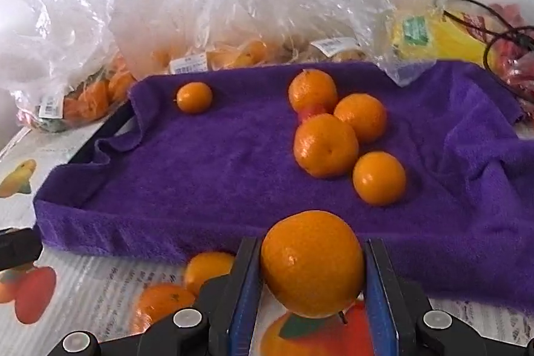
If you moved straight from the lens to each object at the same pace, which trip, to the oval orange fruit seen at (313, 267) or the small orange fruit seen at (323, 147), would be quicker?
Answer: the oval orange fruit
Which would a tape measure from the camera show a smaller reading for, the small orange fruit seen at (323, 147) or the oval orange fruit seen at (313, 267)?
Answer: the oval orange fruit
